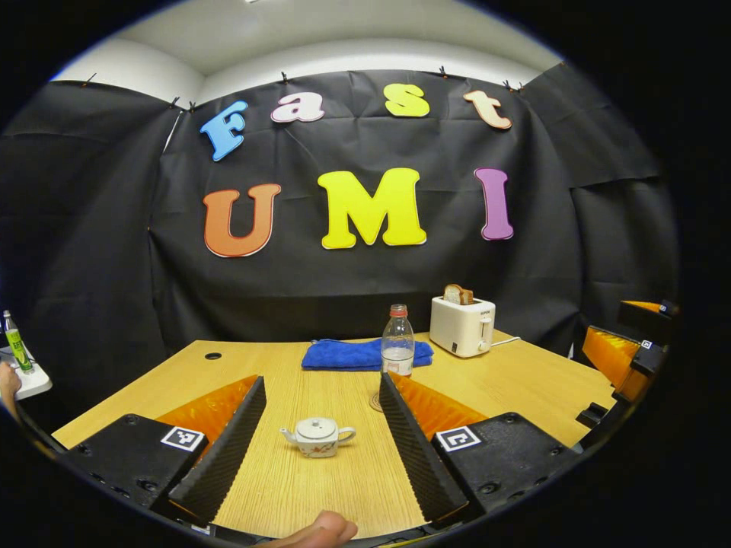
The teapot at (317, 438) has a depth from the camera of 232 millimeters.
In camera coordinates, the point at (412, 441) has a depth of 78 millimeters.
From where the picture was taken, the point at (373, 232) is about 768 millimeters away.
distance from the point at (412, 441) to the point at (251, 245) is roughly 802 millimeters
The point at (251, 245) is at a depth of 746 millimeters.
The point at (461, 235) lies at roughly 770 millimeters from the camera.
The 3D distance between the point at (453, 199) and the teapot at (317, 438) comes to 835 millimeters.
